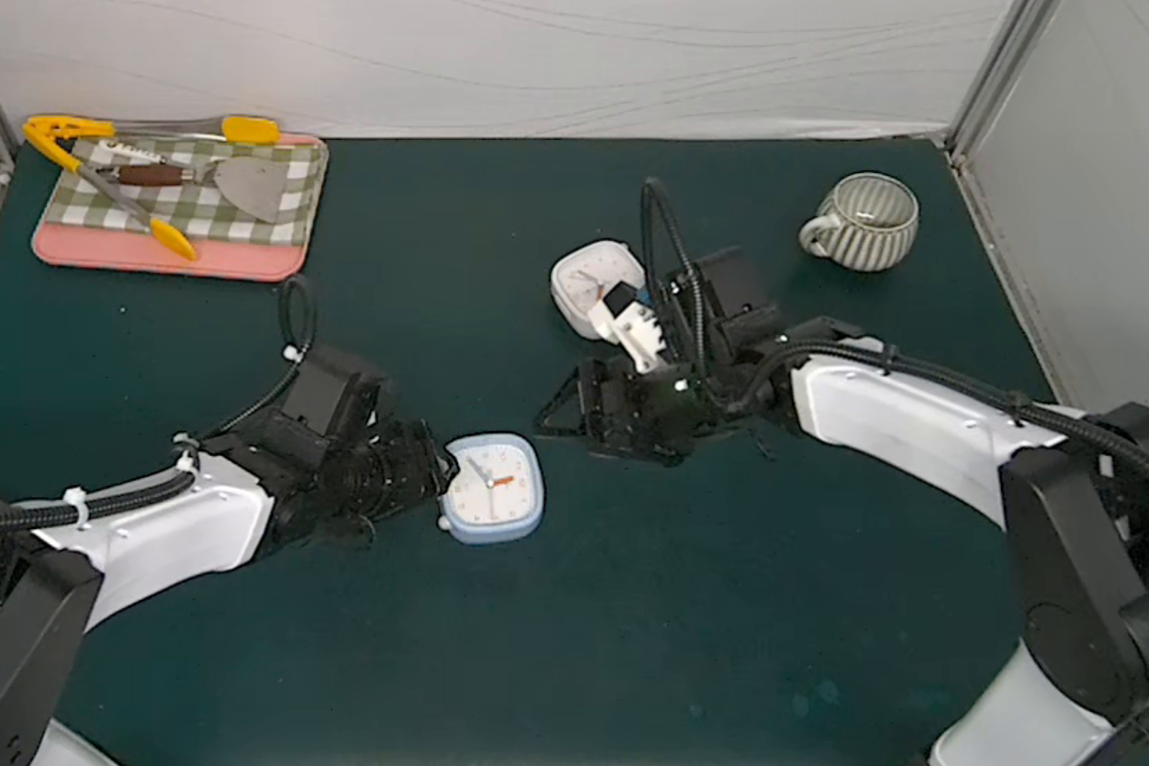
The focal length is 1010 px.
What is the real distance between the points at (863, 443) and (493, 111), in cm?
71.1
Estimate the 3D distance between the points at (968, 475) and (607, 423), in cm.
30.4
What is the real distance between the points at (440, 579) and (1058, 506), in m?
0.538
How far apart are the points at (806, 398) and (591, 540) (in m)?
0.328
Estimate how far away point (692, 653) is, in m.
0.856
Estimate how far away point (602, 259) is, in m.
1.085
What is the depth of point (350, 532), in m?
0.832
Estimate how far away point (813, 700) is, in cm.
83.2
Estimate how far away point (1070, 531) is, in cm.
47.8
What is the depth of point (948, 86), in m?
1.220
